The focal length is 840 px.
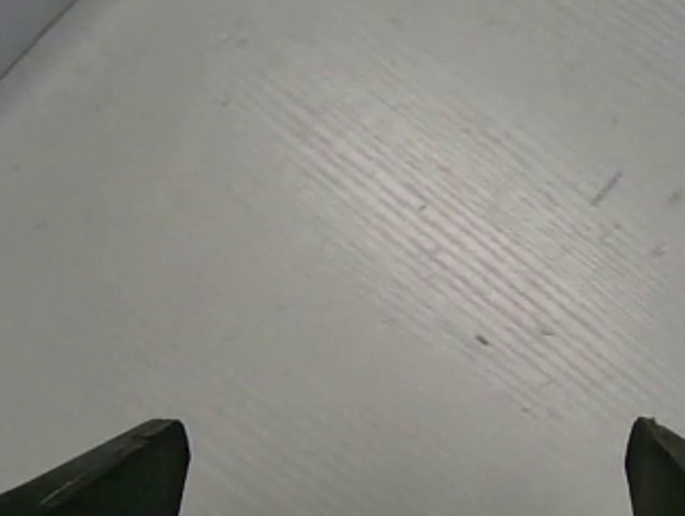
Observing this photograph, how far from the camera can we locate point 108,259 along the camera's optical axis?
0.316 metres

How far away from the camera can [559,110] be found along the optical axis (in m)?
0.297

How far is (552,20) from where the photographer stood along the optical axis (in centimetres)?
30.3

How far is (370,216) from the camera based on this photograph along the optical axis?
0.302 m

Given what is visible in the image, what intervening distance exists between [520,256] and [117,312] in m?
0.145

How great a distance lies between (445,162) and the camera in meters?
0.301

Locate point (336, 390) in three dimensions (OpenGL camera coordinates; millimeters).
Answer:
(-2, -46, -293)

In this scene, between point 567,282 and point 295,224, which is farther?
point 295,224

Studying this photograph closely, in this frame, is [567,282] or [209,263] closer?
[567,282]

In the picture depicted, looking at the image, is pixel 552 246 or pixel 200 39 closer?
pixel 552 246

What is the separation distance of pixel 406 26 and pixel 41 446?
0.653ft

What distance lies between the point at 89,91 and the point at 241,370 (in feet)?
0.389

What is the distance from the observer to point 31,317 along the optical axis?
0.317m

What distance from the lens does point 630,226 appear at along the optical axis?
0.937ft

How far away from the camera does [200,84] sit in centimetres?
32.1

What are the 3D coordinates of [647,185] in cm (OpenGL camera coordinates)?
(10.6, 2.5, -28.7)

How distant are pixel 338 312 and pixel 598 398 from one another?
0.095m

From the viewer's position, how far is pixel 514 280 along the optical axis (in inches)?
11.39

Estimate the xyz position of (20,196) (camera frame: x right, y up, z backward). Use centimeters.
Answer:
(-11.7, 2.1, -32.6)

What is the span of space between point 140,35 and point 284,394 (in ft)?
0.469

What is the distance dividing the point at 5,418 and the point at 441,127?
0.188 meters
